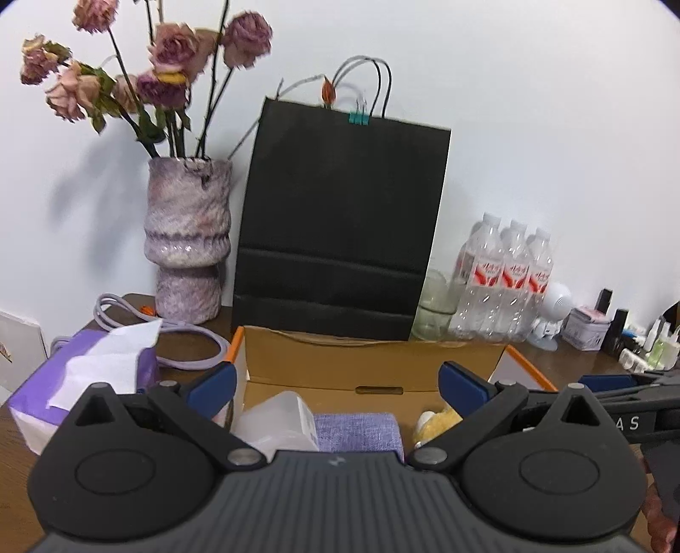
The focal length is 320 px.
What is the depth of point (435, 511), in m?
0.043
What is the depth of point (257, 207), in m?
0.380
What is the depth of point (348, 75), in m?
0.427
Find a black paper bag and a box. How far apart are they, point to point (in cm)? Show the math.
Black paper bag: at (341, 208), depth ≈ 39.4 cm
Box: at (338, 375), depth ≈ 34.5 cm
Difference in the image plane ≈ 19.8 cm
Depth difference = 39.4 − 34.5 = 4.9 cm
Total distance = √(difference in the image plane² + depth difference²) = √(19.8² + 4.9²) = 20.4 cm
